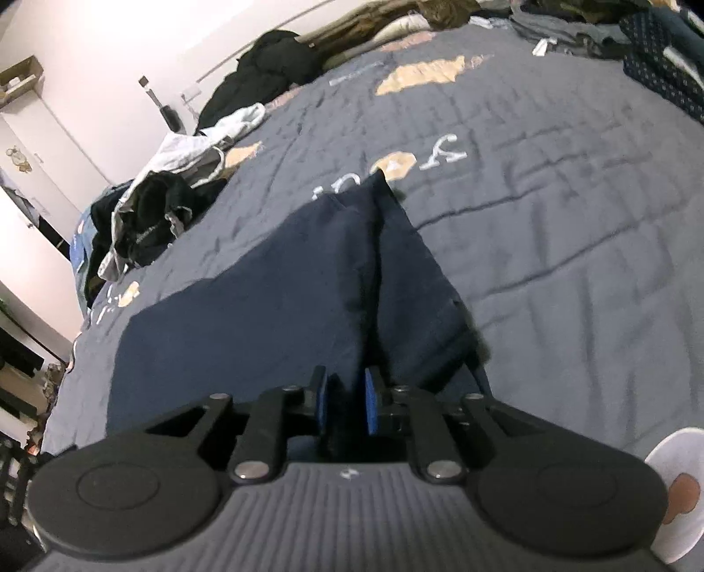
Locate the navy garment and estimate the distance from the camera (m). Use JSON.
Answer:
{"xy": [273, 317], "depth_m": 0.218}

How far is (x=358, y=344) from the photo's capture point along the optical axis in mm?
161

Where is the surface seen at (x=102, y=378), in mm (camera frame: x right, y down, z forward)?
(-375, 126, 383)

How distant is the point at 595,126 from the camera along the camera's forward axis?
0.23 meters

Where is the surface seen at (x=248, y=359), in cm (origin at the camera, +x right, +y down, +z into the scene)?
(-6.4, 4.1, 20.0)

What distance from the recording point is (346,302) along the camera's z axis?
18.8 centimetres

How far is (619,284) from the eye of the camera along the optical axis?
0.482 ft

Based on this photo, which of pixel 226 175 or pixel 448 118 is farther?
pixel 226 175

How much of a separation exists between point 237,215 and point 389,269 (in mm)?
327

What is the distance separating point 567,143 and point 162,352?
0.42 meters

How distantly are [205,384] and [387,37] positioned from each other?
1294 millimetres

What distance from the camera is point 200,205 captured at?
56.6 centimetres

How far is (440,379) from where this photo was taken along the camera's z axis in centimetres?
15.8

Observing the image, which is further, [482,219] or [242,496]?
[482,219]

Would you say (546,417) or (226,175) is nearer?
(546,417)

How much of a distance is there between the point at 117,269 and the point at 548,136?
81.2 cm

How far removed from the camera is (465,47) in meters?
0.57

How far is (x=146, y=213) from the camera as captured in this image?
0.53m
